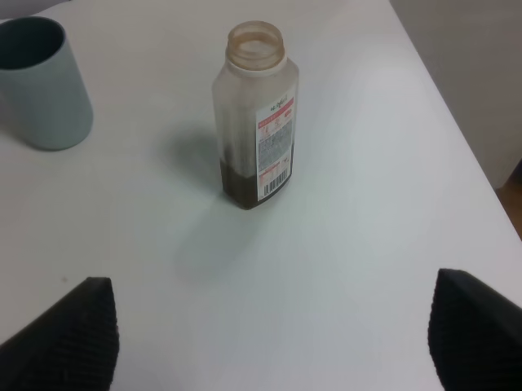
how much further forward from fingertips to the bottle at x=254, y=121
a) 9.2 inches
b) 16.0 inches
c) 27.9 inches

a

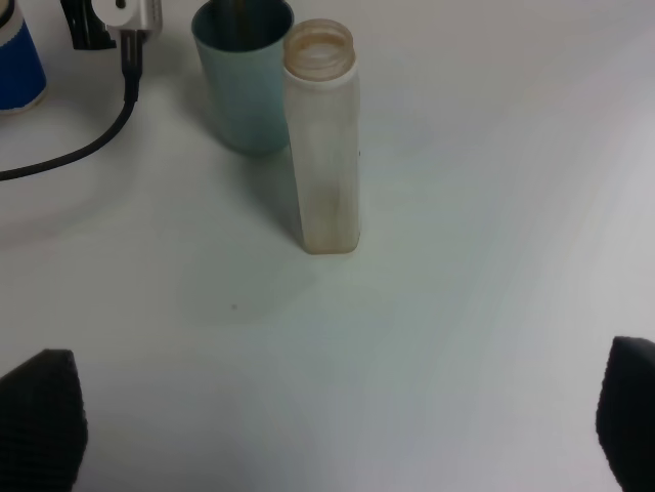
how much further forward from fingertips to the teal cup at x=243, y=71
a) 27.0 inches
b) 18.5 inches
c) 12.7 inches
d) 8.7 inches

c

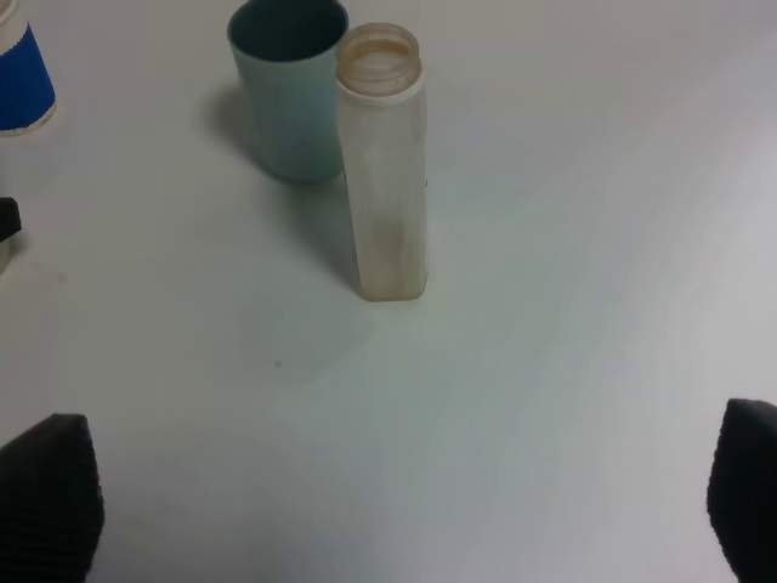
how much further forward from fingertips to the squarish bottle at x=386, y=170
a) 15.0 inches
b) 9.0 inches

b

